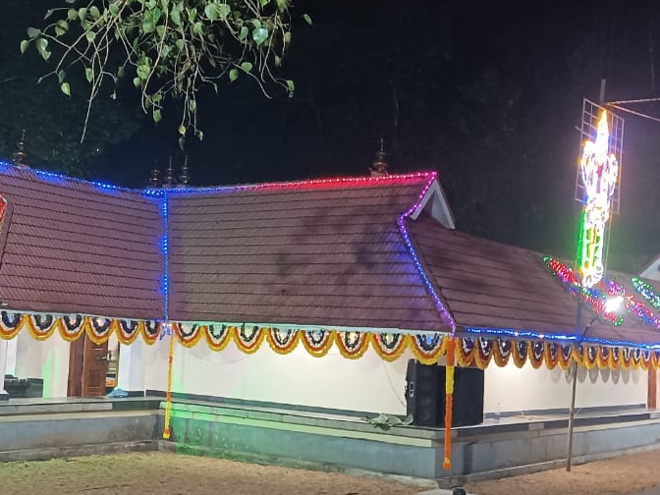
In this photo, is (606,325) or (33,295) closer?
(33,295)

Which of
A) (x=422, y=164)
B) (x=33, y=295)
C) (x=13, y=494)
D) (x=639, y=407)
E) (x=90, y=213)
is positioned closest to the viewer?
(x=13, y=494)

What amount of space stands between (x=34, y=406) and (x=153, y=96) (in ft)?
36.2

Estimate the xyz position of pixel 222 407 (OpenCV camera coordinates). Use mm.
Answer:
(-2025, 3003, 17289)

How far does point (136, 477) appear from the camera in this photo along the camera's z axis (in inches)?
554

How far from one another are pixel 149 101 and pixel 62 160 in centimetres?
2583

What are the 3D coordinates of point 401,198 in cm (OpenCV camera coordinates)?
(132, -92, 1766)

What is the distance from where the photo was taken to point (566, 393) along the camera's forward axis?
22.0 meters

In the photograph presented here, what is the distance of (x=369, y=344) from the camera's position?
16350 mm

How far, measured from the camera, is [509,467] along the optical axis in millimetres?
16830

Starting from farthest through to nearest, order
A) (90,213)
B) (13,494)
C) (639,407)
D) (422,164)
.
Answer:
(422,164), (639,407), (90,213), (13,494)

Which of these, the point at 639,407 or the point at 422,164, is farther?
the point at 422,164

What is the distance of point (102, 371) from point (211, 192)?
14.9 ft

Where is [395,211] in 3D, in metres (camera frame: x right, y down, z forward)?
(1.20, -0.67, 17.41)

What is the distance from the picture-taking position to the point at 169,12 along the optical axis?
5.86 m

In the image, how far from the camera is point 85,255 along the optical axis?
1679 centimetres

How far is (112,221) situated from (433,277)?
6.62 m

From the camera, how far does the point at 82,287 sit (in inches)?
627

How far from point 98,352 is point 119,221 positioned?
2.97 meters

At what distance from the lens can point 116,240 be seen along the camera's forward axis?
58.7 ft

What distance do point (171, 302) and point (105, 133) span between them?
16602 mm

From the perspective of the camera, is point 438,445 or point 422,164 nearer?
point 438,445

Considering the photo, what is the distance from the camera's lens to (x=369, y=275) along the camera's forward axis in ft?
53.4
